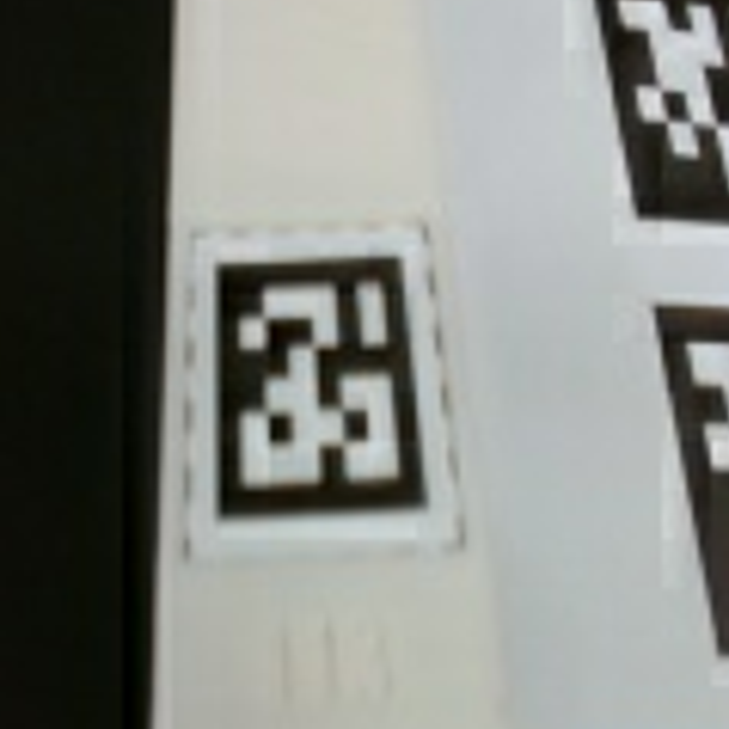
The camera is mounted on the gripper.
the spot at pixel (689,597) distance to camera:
7.5 in
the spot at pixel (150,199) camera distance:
8.2 in
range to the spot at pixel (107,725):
6.4 in
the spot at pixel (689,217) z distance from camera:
9.0 in
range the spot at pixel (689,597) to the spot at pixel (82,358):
4.8 in
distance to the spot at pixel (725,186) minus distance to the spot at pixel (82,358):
1.7 in
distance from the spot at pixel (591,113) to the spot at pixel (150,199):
4.1 in
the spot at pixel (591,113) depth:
9.3 in
